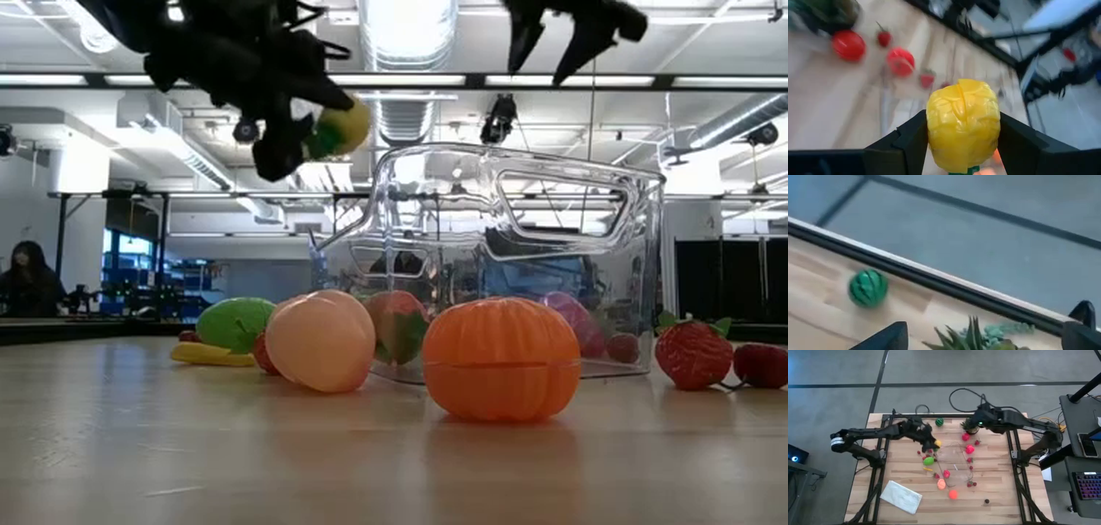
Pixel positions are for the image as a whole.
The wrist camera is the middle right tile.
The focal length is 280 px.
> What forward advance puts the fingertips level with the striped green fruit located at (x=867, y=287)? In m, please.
~0.297 m
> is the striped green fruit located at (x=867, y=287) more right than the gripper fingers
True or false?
False
